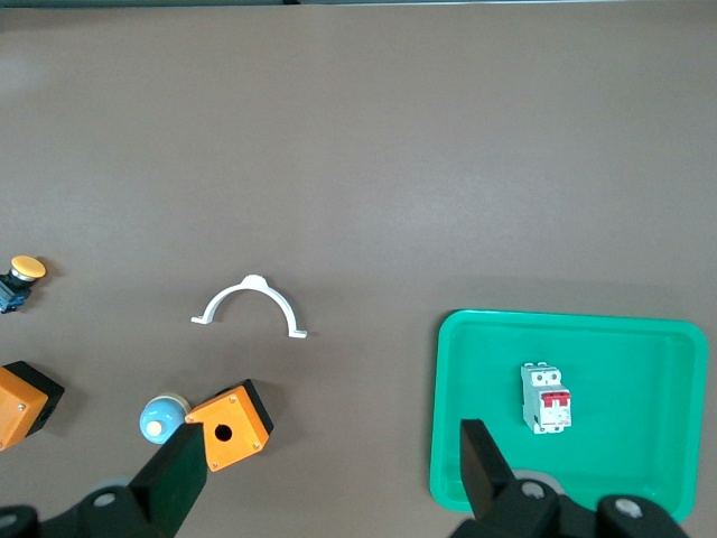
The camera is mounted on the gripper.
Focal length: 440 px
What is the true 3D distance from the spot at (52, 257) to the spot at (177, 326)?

7.8 inches.

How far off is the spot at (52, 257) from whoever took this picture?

23.1 inches.

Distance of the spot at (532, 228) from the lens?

22.0 inches.

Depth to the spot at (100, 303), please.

23.1 inches.

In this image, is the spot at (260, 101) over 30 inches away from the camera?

No.

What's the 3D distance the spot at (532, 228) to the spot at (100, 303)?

23.1 inches.

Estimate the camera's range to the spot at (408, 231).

22.3 inches.

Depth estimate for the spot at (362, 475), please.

23.1 inches.

